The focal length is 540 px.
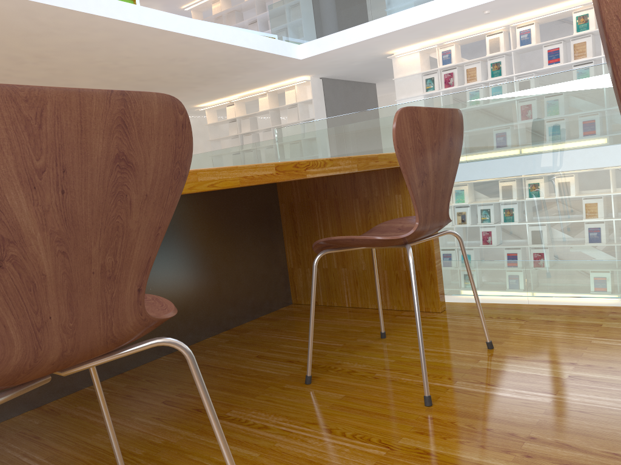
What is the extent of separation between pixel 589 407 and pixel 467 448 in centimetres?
31

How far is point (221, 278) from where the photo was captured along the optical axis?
2123mm

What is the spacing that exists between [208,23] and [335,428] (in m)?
6.61

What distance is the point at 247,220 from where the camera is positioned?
2248 millimetres

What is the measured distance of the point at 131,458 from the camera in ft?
3.86

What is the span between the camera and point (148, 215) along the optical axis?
0.70 meters

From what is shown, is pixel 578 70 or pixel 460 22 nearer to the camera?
pixel 578 70

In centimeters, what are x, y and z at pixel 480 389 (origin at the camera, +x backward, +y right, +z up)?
(-130, 41, -38)

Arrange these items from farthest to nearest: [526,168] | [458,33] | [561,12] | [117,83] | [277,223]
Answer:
[117,83]
[458,33]
[561,12]
[277,223]
[526,168]

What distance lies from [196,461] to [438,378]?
2.11ft

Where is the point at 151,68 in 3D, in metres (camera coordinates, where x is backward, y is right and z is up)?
(-7.97, -2.36, 2.43)

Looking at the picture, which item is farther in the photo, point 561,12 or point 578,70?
point 561,12

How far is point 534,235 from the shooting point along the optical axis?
190 cm

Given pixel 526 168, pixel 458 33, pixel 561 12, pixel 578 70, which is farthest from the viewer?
pixel 458 33

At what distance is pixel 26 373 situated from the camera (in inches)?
23.7

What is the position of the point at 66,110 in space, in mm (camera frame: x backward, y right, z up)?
(-589, -268, 134)

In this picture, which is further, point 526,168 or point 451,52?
point 451,52

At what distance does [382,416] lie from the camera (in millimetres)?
1223

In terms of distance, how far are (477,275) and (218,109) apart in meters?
10.2

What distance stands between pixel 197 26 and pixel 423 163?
6198mm

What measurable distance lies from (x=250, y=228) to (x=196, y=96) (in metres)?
8.46

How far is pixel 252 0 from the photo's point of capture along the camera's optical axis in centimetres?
1004

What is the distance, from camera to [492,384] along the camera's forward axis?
132cm
